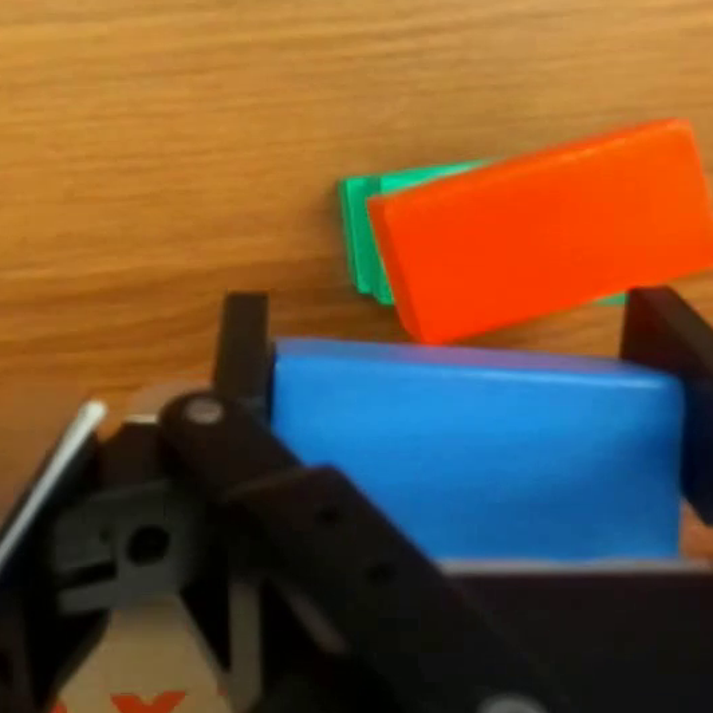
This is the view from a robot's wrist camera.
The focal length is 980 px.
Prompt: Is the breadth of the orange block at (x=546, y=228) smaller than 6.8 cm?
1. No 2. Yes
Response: 2. Yes

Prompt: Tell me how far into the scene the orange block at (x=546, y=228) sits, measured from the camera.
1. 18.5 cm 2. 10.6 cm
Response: 1. 18.5 cm

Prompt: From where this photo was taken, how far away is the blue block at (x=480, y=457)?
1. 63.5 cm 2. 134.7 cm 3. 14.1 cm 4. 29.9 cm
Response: 3. 14.1 cm

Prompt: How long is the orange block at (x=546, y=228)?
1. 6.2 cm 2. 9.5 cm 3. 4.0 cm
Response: 1. 6.2 cm

